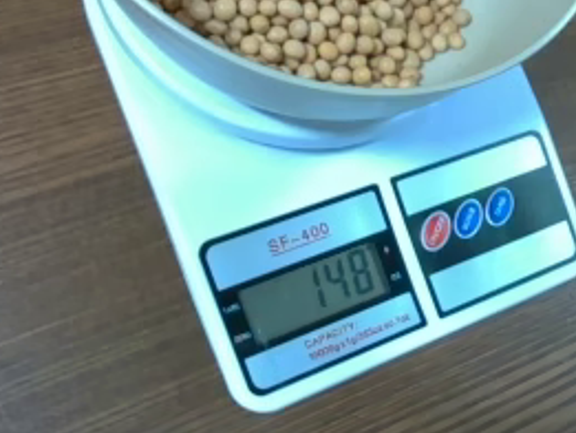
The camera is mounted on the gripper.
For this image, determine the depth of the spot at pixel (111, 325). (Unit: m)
around 0.263m
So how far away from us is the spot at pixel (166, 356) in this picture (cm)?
around 26.3cm
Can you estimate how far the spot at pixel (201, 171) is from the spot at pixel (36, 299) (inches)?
around 2.8in
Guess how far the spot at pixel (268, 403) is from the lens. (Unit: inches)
around 9.8in
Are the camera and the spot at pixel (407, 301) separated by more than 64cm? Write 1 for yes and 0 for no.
0
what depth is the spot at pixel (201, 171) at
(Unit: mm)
around 256mm
